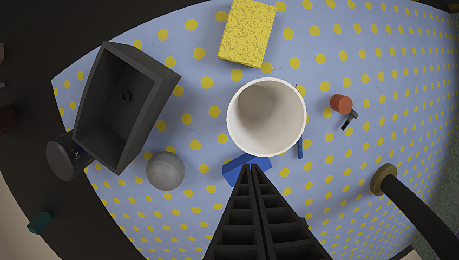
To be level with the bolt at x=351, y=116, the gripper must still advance 19 cm.
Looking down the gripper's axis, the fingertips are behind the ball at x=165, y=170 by 13 cm.
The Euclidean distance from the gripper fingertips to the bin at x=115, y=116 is 29 cm.
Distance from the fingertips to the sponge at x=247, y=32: 20 cm.
